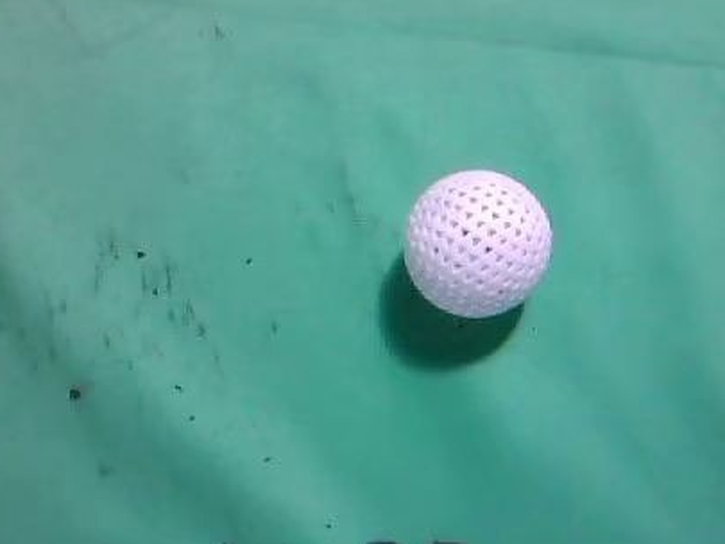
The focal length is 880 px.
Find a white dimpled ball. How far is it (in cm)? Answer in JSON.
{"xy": [478, 233], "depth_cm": 22.6}
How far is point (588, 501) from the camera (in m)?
0.251
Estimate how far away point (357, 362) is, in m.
0.263
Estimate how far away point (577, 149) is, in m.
0.266
